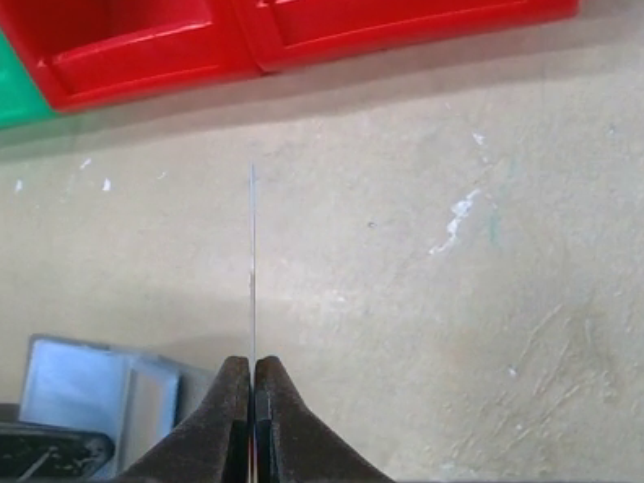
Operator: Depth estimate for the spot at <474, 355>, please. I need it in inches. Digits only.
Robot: 9.6
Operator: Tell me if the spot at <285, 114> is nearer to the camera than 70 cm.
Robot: yes
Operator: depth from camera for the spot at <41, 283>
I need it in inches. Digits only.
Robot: 13.6
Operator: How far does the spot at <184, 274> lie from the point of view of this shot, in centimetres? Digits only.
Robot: 30.6
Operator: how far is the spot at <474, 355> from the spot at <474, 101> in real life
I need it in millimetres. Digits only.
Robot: 98
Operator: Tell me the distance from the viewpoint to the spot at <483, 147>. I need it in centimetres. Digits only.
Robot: 25.6
